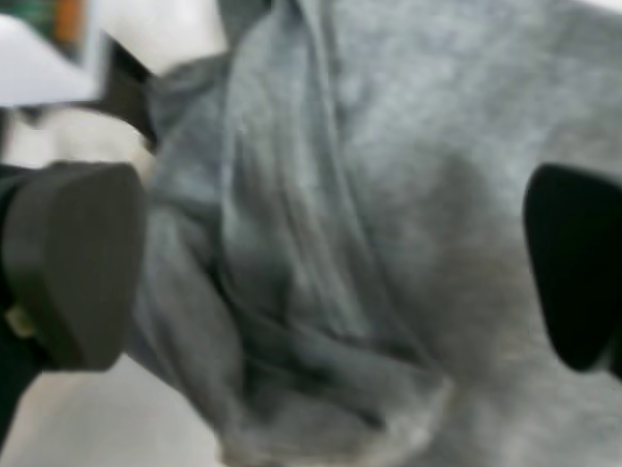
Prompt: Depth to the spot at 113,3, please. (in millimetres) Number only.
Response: 270

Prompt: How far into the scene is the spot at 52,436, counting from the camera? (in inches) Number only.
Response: 9.6

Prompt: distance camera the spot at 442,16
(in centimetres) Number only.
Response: 19.4

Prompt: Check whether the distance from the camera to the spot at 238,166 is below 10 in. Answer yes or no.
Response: yes

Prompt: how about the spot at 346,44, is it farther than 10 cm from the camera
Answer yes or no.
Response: yes

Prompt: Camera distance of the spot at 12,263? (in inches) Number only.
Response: 2.6

